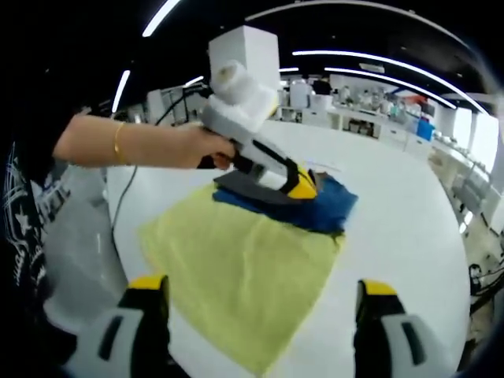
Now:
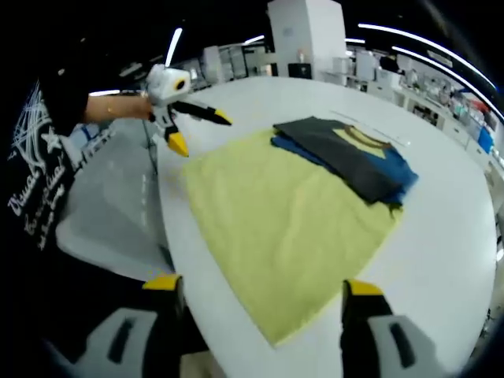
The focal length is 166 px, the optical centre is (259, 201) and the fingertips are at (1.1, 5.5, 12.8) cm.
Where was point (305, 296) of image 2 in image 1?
[272, 333]
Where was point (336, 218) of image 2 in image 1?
[283, 259]
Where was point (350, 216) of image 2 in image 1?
[297, 253]
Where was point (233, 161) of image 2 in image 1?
[182, 222]
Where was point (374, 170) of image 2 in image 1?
[312, 205]
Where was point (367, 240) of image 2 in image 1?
[316, 271]
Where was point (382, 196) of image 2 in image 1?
[323, 228]
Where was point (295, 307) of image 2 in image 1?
[267, 343]
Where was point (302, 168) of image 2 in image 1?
[245, 220]
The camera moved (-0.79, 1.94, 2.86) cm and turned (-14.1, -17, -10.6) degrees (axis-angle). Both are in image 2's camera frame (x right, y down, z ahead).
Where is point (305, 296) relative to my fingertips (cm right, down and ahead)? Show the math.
Same point in image 1: (272, 333)
Lens distortion: too large to triangulate
Depth by eye ≈ 14.9 cm
Right of the camera ≈ 4.8 cm
Down from the camera ≈ 9.9 cm
From the fingertips = (right, down, depth) - fingertips = (4.8, 9.9, 14.9) - (1.1, 5.5, 12.8) = (3.7, 4.4, 2.1) cm
Between the fingers? no
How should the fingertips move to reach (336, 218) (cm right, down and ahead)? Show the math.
Same point in image 1: (283, 259)
Lens distortion: too large to triangulate
Depth by eye ≈ 20.6 cm
Right of the camera ≈ 10.4 cm
Down from the camera ≈ 2.2 cm
From the fingertips = (right, down, depth) - fingertips = (10.4, 2.2, 20.6) - (1.1, 5.5, 12.8) = (9.3, -3.3, 7.8) cm
Between the fingers? no
